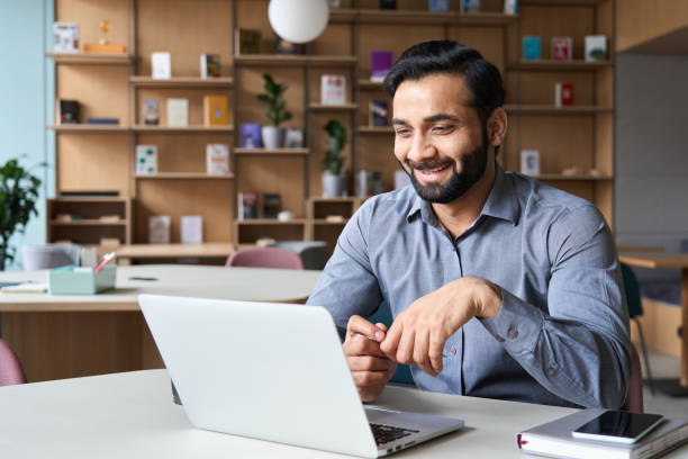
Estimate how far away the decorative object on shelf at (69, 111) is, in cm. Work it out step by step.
Opposite edges: (69, 99), (69, 123)
Physical size ~ 19.5 cm
Size in the image = 123 - 99 = 24 px
Focal length ~ 770 px
Distance = focal length * physical size / size in the image = 770 * 19.5 / 24 = 625.6 cm
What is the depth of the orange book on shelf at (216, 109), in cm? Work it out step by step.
Opposite edges: (216, 94), (216, 127)
Physical size ~ 26.4 cm
Size in the image = 127 - 94 = 33 px
Distance = focal length * physical size / size in the image = 770 * 26.4 / 33 = 616.0 cm
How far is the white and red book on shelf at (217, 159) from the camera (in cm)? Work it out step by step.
Opposite edges: (217, 143), (217, 175)
Physical size ~ 26.6 cm
Size in the image = 175 - 143 = 32 px
Distance = focal length * physical size / size in the image = 770 * 26.6 / 32 = 640.1 cm
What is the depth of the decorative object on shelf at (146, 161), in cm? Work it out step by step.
Opposite edges: (146, 144), (146, 175)
Physical size ~ 25.1 cm
Size in the image = 175 - 144 = 31 px
Distance = focal length * physical size / size in the image = 770 * 25.1 / 31 = 623.5 cm
